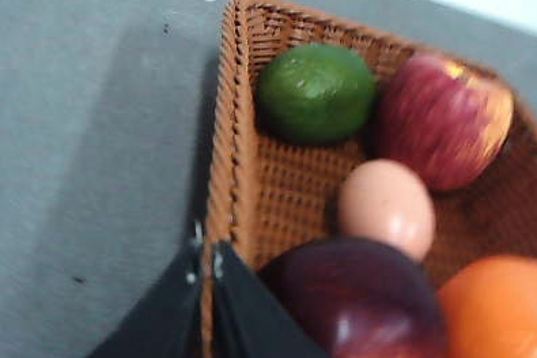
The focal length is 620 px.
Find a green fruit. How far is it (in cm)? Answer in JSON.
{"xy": [317, 89], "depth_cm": 33.6}
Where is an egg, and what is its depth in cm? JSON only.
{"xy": [386, 204], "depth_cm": 28.5}
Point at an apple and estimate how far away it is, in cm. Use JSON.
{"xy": [443, 120], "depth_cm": 33.4}
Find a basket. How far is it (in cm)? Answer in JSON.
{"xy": [528, 207], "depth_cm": 33.1}
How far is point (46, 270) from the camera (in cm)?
25.6
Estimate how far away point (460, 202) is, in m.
0.369
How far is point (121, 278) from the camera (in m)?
0.263
